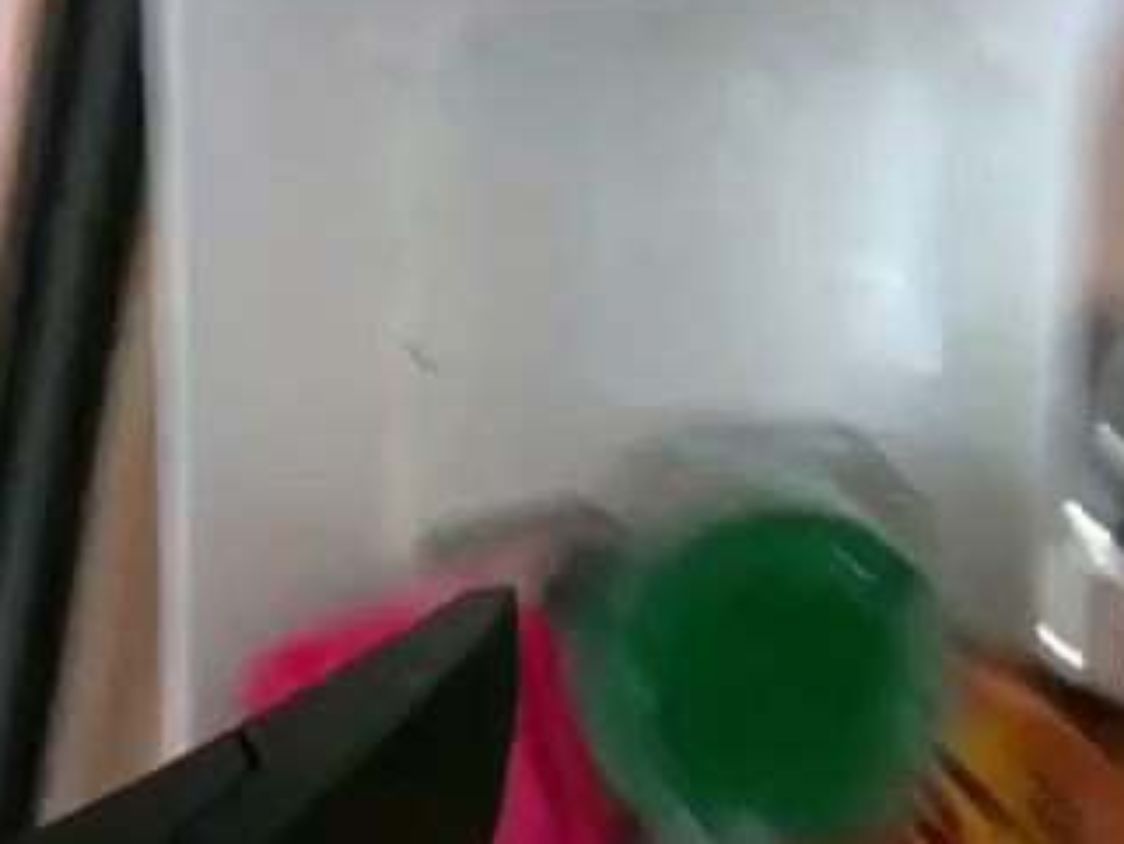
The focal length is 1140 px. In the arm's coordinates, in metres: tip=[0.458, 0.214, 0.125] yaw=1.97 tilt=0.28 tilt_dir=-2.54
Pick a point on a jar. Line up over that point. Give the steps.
Jar: pixel (761, 663)
Where the gripper would land: (825, 576)
Offset right in the image: about -0.007 m
Offset up in the image: about -0.011 m
Image right, in the arm's axes = (cos(yaw), sin(yaw)) = (cos(1.97), sin(1.97)) = (-0.389, 0.921)
Image up, in the arm's axes = (-sin(yaw), cos(yaw)) = (-0.921, -0.389)
Move = offset right * image right + offset up * image up = -0.007 * (-0.389, 0.921) + (-0.011) * (-0.921, -0.389) = (0.013, -0.002) m
Goal = tip + move = (0.458, 0.214) + (0.013, -0.002) = (0.471, 0.212) m
Distance to move = sqrt(0.013^2 + (-0.002)^2) = 0.013 m
Lined up before the move (within 0.02 m)? 0.013 < 0.02, so yes
